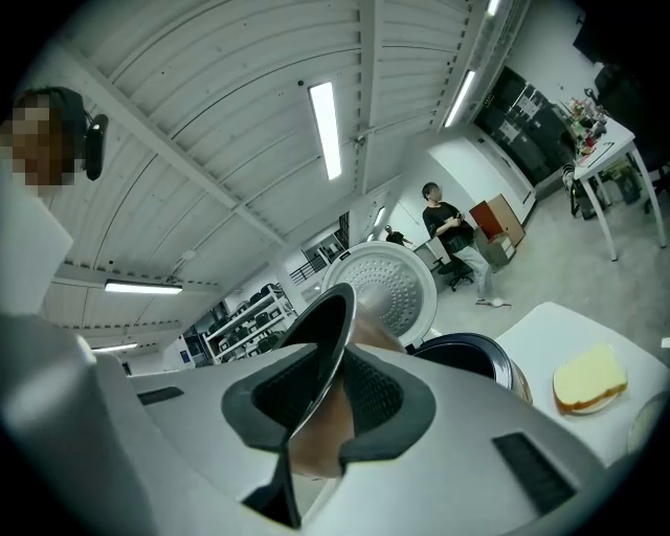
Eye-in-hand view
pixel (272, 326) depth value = 2.75 m
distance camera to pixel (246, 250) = 2.87 m
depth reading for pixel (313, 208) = 3.04 m
